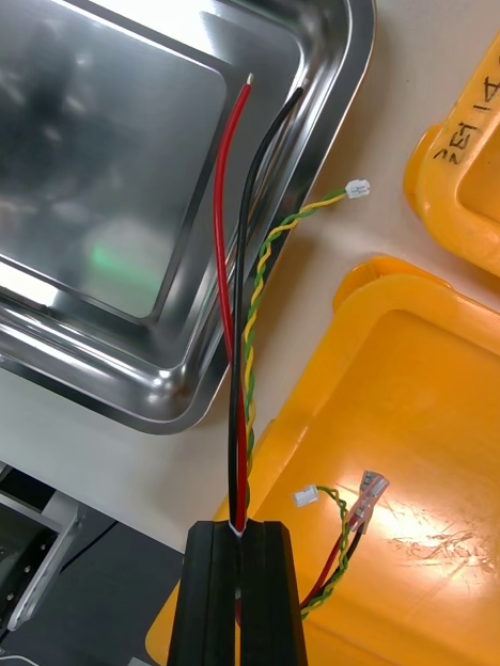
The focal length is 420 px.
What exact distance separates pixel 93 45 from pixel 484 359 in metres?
0.267

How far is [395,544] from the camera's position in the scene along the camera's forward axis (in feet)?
0.978

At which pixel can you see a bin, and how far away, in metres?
[422, 416], 0.258 metres

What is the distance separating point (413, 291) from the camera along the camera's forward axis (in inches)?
6.50

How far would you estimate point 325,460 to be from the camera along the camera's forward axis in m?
0.281

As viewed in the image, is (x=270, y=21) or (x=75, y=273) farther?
(x=75, y=273)

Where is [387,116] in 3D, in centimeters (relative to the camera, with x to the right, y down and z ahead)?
(6.6, -10.5, 20.3)

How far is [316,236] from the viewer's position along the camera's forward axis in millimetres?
230

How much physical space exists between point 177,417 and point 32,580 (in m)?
0.500

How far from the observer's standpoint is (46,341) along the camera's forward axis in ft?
0.883

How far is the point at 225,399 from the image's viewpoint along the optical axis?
279 millimetres

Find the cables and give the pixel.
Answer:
[234,459]

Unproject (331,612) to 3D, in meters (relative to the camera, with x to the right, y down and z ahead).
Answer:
(0.064, 0.220, 0.332)

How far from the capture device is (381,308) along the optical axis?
17.0cm

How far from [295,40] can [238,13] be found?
0.029 meters

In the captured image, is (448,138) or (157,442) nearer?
(448,138)

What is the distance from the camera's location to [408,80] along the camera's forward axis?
196mm

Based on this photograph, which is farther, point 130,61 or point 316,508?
point 316,508

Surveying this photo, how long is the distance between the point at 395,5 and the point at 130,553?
1.130 m
